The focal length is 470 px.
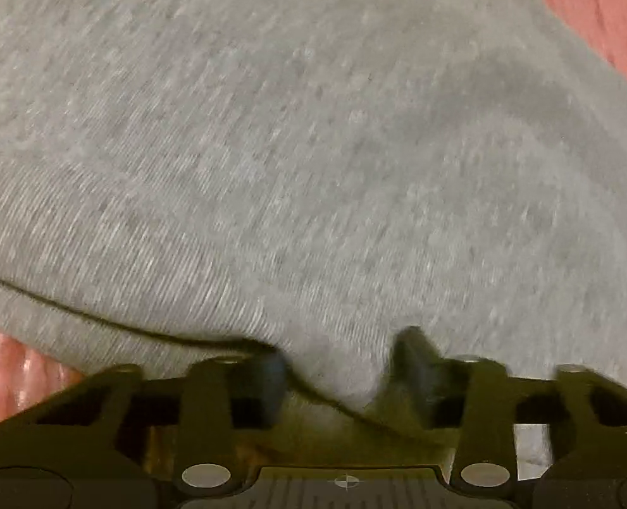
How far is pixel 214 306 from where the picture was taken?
0.13 m

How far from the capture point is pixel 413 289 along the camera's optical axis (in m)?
0.17

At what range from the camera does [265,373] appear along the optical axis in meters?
0.10

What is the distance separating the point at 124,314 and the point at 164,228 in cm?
2.7

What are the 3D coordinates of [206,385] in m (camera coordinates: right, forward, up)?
(-0.022, 0.092, -0.026)

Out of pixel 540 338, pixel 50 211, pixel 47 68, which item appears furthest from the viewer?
pixel 540 338

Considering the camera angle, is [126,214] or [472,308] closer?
[126,214]

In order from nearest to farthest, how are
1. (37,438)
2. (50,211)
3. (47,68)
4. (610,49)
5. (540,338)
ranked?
(37,438), (50,211), (47,68), (540,338), (610,49)

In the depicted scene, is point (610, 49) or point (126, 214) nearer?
point (126, 214)

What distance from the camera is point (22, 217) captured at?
117mm

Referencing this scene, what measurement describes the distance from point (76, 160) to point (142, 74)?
45 mm

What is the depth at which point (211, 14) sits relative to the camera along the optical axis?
17.1cm

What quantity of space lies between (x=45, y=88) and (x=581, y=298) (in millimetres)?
237

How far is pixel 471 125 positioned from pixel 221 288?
12.8cm

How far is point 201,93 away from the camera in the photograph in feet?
0.55

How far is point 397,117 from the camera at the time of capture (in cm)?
18.6

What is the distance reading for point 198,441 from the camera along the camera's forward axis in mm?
73

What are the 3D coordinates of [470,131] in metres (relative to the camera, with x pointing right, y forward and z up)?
(0.066, 0.192, 0.052)

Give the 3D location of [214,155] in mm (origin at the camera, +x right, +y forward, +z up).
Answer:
(-35, 164, 35)

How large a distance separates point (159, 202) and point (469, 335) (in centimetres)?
11.9

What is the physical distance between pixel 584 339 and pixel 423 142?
0.373ft

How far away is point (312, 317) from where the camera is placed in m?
0.15
